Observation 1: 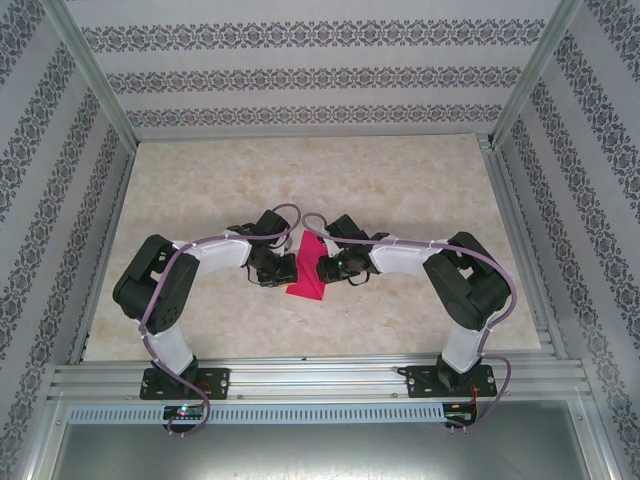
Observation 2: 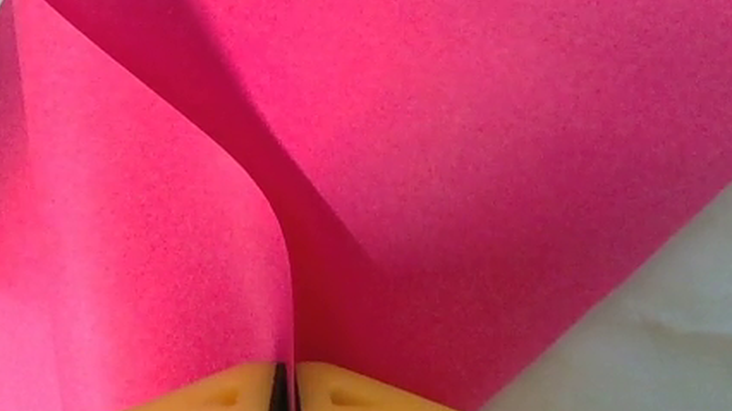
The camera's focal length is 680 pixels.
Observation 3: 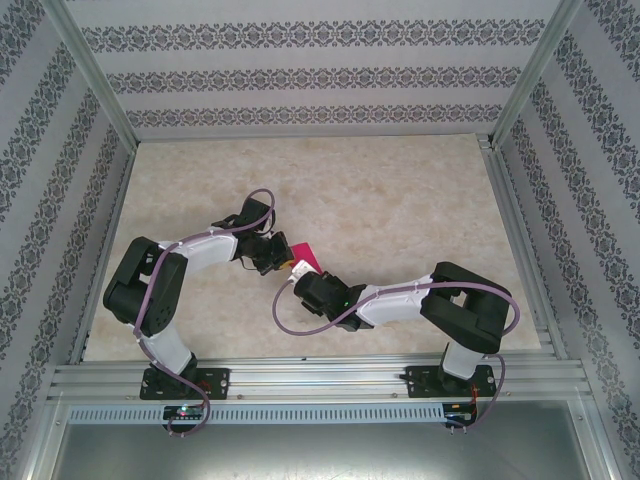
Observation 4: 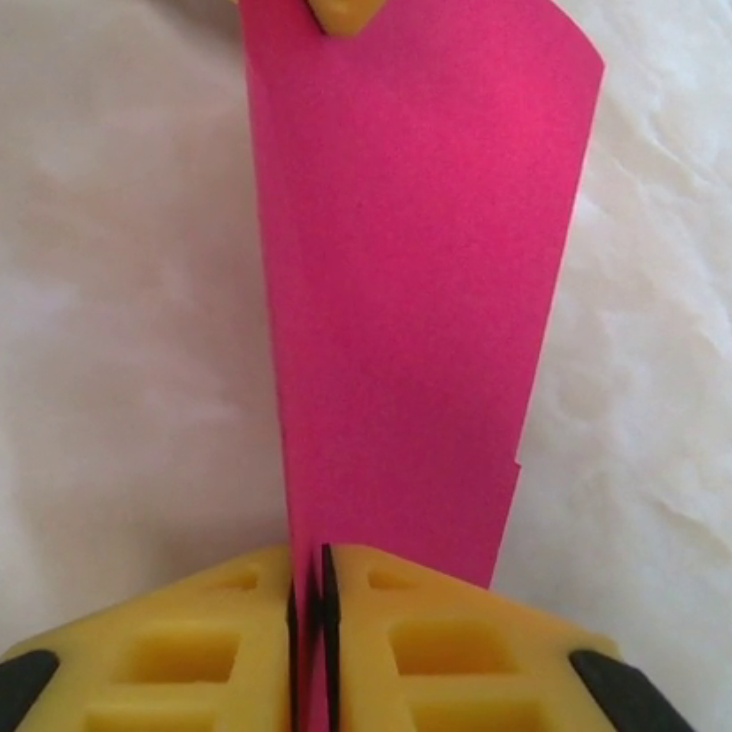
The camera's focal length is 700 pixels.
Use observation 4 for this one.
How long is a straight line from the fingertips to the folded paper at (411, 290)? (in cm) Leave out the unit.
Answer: 5.2
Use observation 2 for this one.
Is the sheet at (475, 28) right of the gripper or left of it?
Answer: right
